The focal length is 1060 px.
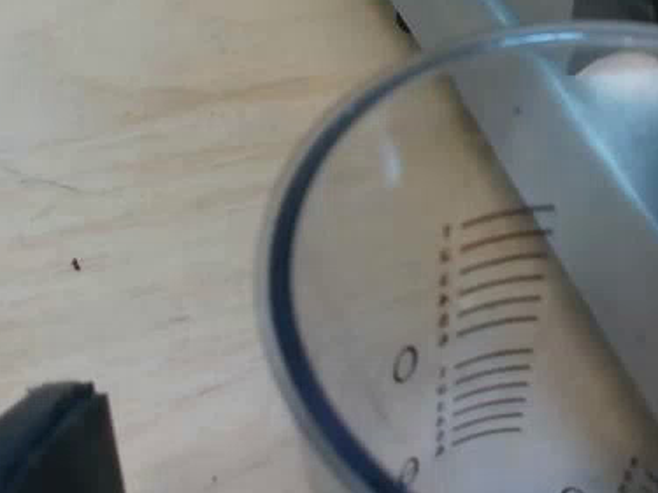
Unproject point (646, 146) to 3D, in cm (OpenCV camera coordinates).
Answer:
(5.1, -1.6, 16.8)

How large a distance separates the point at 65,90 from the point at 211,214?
2.19 inches

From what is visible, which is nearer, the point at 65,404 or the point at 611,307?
the point at 65,404

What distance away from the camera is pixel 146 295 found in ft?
0.718

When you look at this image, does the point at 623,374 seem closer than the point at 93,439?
No

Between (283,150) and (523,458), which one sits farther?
(283,150)

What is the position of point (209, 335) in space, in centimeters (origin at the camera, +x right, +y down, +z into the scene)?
(-2.3, 1.8, 21.2)

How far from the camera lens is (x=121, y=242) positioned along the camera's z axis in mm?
228

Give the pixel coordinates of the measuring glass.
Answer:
(606, 346)

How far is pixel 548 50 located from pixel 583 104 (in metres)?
0.014

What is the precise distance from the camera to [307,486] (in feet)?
0.621

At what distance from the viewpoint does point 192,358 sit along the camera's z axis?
0.208 meters

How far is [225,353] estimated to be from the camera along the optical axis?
209 millimetres

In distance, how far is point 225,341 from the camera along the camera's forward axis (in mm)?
211

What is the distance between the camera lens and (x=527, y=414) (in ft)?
0.644

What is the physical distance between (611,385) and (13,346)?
115mm

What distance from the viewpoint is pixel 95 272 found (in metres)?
0.223

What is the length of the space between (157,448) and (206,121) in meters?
0.086
